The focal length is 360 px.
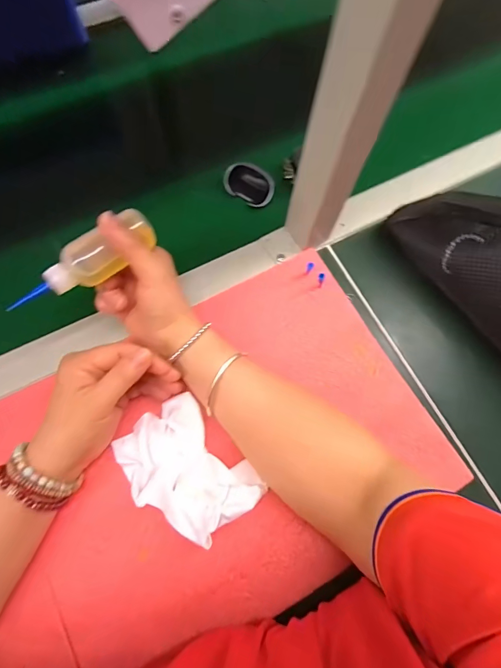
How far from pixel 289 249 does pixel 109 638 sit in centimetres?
38.8

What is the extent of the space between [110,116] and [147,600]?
0.653m

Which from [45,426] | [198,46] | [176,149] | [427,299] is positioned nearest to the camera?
[45,426]

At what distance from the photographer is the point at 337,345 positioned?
36.2 centimetres

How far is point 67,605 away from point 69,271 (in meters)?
0.261

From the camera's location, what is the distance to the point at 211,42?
0.562 metres

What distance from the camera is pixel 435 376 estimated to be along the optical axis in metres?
0.402

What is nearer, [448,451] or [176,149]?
[448,451]

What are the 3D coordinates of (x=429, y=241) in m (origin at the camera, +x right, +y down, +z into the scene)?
(0.189, -0.097, 0.380)

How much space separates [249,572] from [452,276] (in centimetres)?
34.4

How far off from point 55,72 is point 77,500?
0.526m

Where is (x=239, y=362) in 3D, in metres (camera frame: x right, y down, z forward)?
(-0.009, 0.023, 0.293)

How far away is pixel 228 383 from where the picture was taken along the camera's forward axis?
0.952 feet

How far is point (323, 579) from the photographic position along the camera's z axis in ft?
0.977

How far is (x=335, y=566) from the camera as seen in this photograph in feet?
0.991

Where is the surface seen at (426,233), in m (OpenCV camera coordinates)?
(0.186, -0.106, 0.379)

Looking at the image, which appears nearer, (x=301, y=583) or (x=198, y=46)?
(x=301, y=583)

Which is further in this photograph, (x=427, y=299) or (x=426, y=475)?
(x=427, y=299)

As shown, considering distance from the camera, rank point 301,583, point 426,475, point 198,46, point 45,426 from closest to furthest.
point 45,426 → point 301,583 → point 426,475 → point 198,46

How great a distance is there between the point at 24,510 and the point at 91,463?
0.058 m

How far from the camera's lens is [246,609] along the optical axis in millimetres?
287

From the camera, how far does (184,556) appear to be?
0.297m

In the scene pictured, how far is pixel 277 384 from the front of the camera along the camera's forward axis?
0.953 feet
